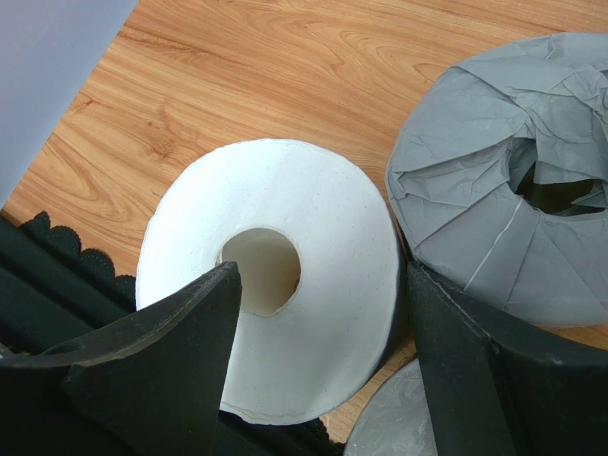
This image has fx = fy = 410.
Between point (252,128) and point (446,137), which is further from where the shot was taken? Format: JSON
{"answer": "point (252,128)"}
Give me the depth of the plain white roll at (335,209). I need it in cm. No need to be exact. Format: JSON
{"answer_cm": 15}
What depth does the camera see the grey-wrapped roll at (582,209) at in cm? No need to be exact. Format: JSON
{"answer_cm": 13}
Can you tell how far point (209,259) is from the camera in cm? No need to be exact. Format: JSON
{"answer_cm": 16}
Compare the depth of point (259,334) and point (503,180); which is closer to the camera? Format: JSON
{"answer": "point (503,180)"}
